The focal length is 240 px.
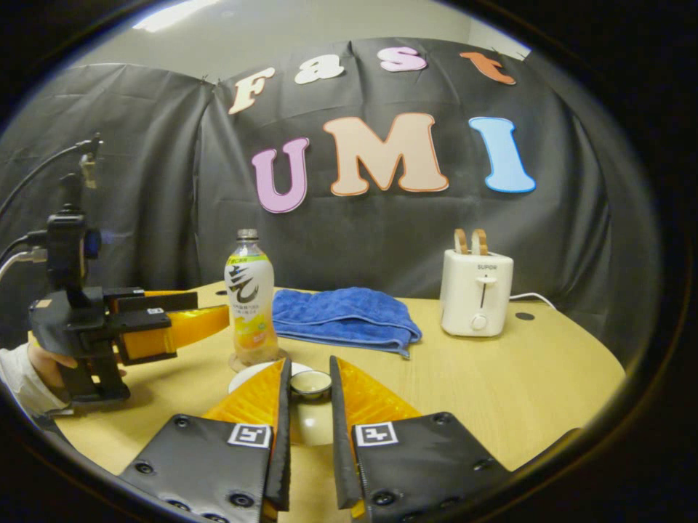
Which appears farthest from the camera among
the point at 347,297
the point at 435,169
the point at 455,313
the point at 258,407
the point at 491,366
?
the point at 435,169

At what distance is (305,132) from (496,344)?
951 millimetres

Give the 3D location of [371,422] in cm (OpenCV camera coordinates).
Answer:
(1.2, 7.3, 7.3)

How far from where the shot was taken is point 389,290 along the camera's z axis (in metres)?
0.736

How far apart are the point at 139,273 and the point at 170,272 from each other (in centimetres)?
17.0

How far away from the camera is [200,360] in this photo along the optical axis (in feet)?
0.939

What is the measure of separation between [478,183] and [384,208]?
1.029 ft

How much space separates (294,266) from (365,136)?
1.951 ft

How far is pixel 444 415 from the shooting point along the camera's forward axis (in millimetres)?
67

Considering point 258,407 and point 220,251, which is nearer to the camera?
point 258,407

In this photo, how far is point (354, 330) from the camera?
39.7cm

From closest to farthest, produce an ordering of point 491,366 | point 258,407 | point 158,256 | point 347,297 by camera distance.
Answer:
point 258,407 → point 491,366 → point 347,297 → point 158,256

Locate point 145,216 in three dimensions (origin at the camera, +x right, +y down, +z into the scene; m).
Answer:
(-0.913, -0.246, 0.738)

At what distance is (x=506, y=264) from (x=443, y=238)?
0.322m

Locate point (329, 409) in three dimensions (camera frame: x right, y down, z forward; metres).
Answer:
(-0.007, 0.088, 0.099)

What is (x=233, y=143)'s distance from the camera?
2.919 feet

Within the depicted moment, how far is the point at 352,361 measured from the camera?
33.3 cm

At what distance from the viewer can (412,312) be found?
1.814 ft

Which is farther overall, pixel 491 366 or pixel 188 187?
pixel 188 187

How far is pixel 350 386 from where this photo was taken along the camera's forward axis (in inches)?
4.13

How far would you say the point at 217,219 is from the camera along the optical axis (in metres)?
0.967

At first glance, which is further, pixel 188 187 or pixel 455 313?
pixel 188 187

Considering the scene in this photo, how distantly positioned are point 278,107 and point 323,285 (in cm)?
91.4
